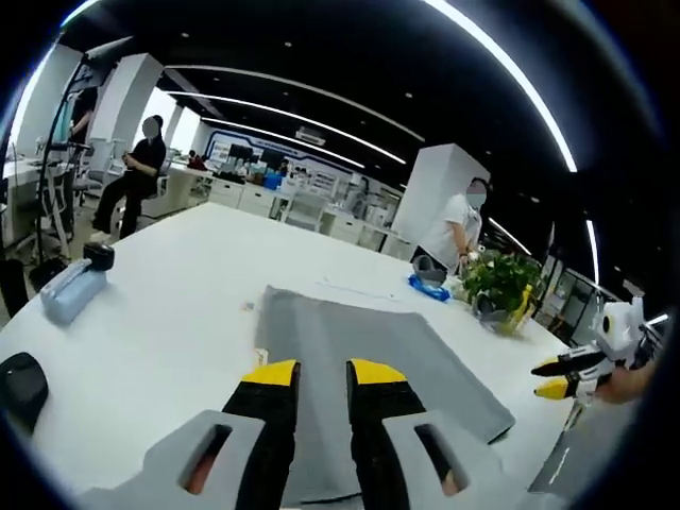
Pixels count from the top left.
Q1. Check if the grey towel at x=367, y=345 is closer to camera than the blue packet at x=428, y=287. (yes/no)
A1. Yes.

